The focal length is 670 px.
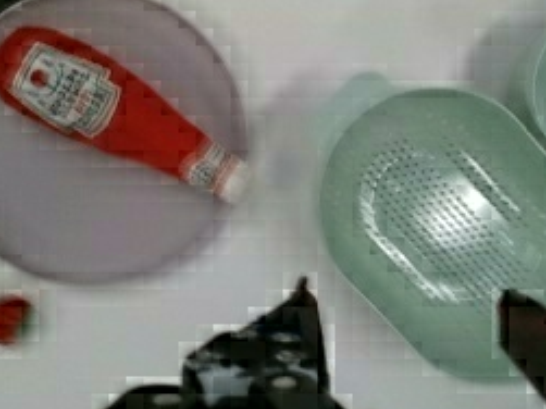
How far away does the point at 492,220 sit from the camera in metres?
0.533

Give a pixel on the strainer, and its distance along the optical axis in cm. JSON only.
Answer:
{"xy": [466, 225], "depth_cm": 53.5}

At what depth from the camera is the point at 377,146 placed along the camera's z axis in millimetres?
531

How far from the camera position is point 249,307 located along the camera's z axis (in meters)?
0.573

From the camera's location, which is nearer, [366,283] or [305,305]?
[305,305]

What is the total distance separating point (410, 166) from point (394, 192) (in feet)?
0.079

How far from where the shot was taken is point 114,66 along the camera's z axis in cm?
53.9

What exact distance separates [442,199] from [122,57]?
0.947ft

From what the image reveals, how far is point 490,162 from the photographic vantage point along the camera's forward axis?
0.524 metres

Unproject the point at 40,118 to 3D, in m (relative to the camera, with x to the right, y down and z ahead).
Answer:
(-0.186, -0.069, 0.540)

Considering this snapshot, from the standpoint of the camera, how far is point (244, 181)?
551 millimetres

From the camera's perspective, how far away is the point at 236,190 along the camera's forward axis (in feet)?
1.785

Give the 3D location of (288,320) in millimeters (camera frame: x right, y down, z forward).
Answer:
(3, 24, 140)

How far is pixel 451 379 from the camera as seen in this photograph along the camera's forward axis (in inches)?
22.56

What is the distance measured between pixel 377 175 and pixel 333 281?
0.336 ft

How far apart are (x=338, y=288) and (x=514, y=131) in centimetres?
19.2
